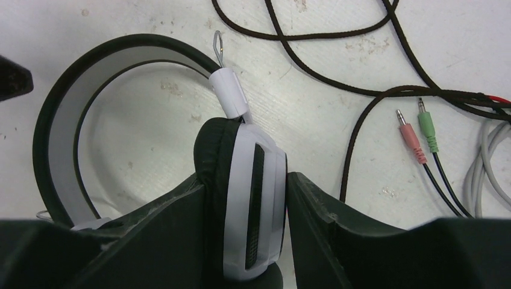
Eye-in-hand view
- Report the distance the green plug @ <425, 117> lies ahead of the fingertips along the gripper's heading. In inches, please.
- 2.9 inches.
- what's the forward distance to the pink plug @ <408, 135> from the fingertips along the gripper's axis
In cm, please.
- 6.1 centimetres.
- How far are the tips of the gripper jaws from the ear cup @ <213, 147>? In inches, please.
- 1.2 inches.
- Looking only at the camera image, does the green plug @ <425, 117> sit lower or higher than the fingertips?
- Higher.
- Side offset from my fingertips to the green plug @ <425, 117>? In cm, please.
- Right 14.5 centimetres.
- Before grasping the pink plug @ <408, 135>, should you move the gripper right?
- Yes.
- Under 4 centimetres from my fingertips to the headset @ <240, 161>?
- Yes.
